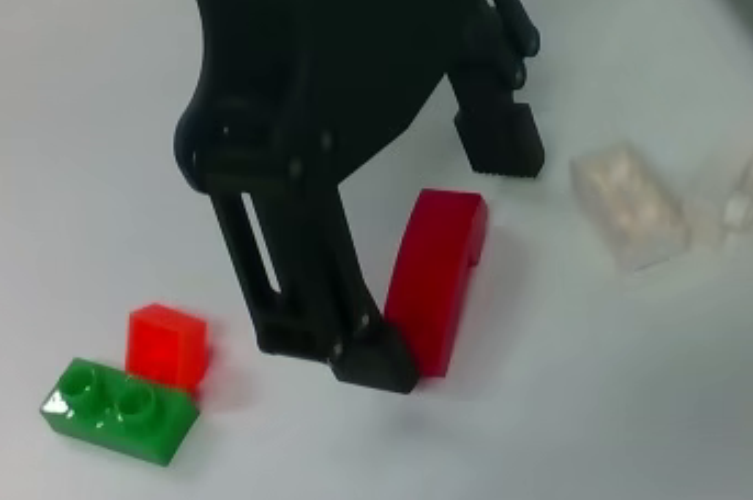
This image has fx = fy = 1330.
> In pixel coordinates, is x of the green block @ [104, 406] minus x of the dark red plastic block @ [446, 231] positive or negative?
Negative.
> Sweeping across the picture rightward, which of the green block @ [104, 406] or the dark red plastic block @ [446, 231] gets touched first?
The green block.
